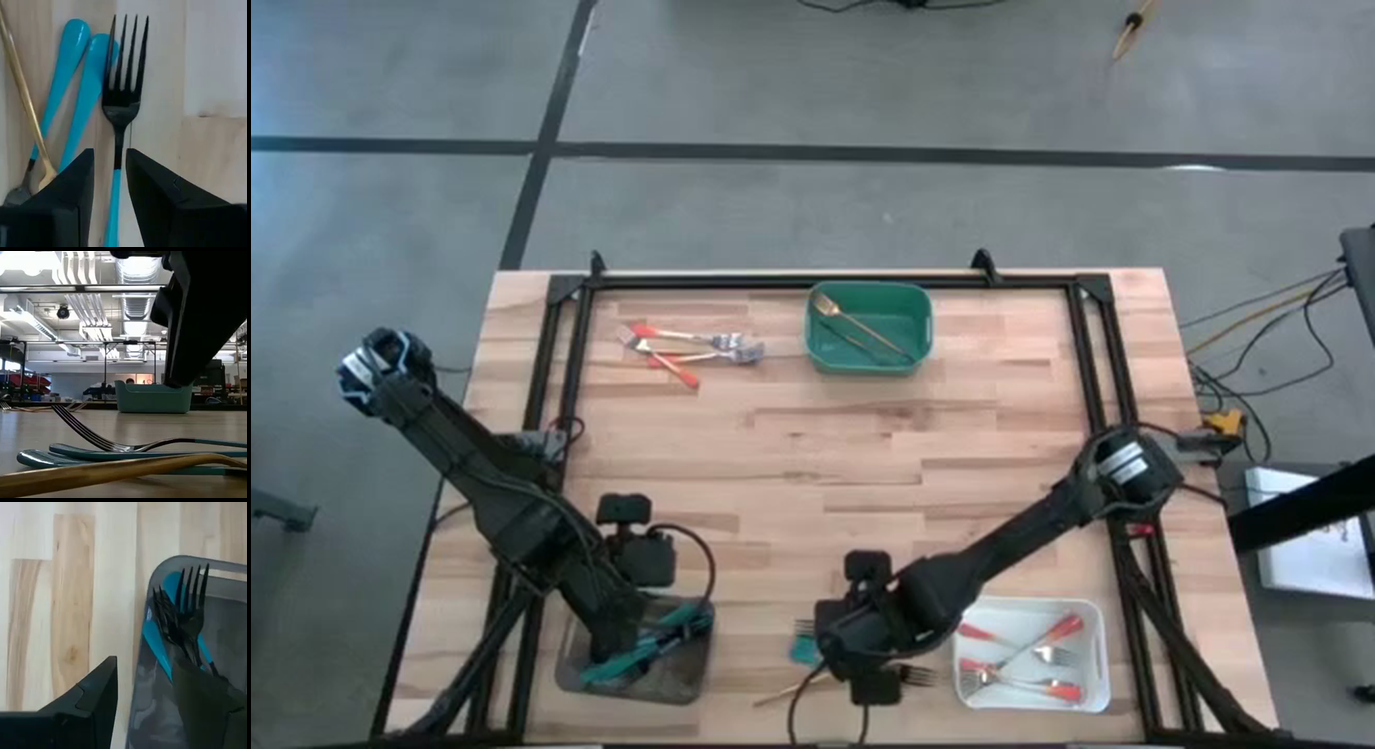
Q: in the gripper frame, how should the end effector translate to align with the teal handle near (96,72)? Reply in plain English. 0.9 centimetres left and 3.4 centimetres up in the gripper frame.
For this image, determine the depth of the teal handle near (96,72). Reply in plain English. Roughly 14.9 centimetres from the viewpoint.
